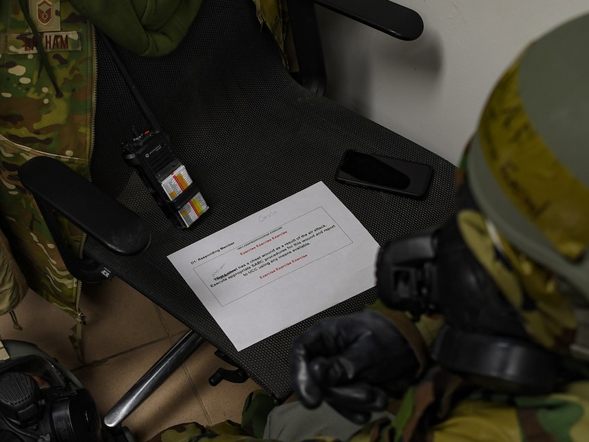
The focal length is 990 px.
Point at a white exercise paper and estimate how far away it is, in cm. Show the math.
Position in the image: (281, 264)
Edge pixels: (195, 294), (371, 236)
Size in pixels = √((371 - 195)² + (294 - 236)²) = 185 px
Real size ≈ 23.9 cm
Distance from the camera = focal length × real size / size in pixels = 990 × 23.9 / 185 = 127.9 cm
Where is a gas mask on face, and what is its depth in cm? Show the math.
Position in the image: (464, 310)
Edge pixels: (395, 240), (542, 392)
Size in pixels = √((542 - 395)² + (392 - 240)²) = 211 px
Real size ≈ 17.9 cm
Distance from the camera = focal length × real size / size in pixels = 990 × 17.9 / 211 = 84.0 cm
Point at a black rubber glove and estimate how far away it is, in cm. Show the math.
Position in the image: (351, 364)
Edge pixels: (292, 376), (414, 350)
Size in pixels = √((414 - 292)² + (376 - 350)²) = 125 px
Real size ≈ 12.7 cm
Distance from the camera = focal length × real size / size in pixels = 990 × 12.7 / 125 = 100.6 cm
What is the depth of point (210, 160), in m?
1.373
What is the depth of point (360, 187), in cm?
132.9
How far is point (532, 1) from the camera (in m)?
1.199
